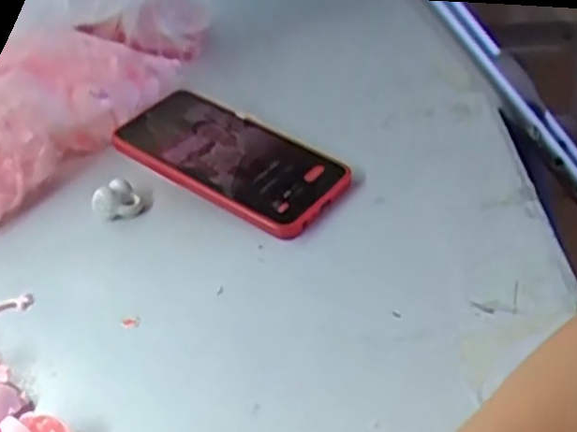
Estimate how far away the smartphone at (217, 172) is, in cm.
49.7
